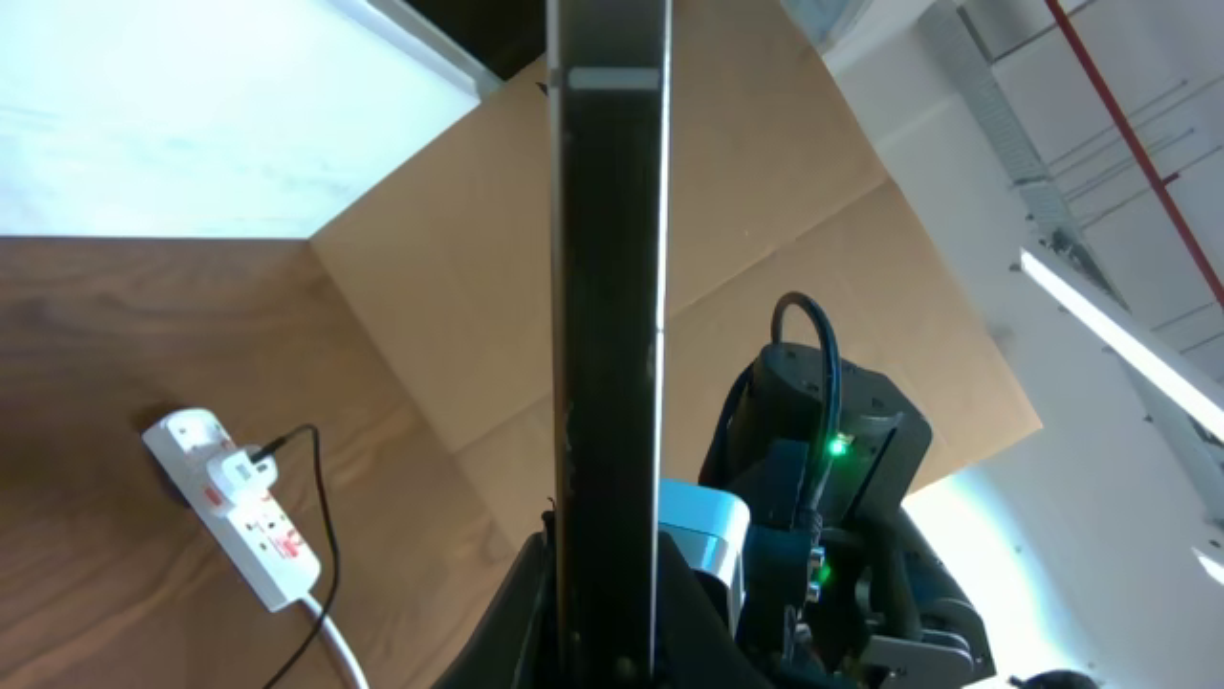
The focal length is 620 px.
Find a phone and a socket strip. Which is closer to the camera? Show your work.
Phone: pixel (611, 288), depth ≈ 5.7 cm
Socket strip: pixel (228, 502), depth ≈ 54.9 cm
Depths: 5.7 < 54.9
Closer: phone
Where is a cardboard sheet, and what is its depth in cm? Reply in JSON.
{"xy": [479, 288], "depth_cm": 95.1}
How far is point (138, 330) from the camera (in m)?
0.615
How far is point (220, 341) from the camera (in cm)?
70.4
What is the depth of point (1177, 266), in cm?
276.1
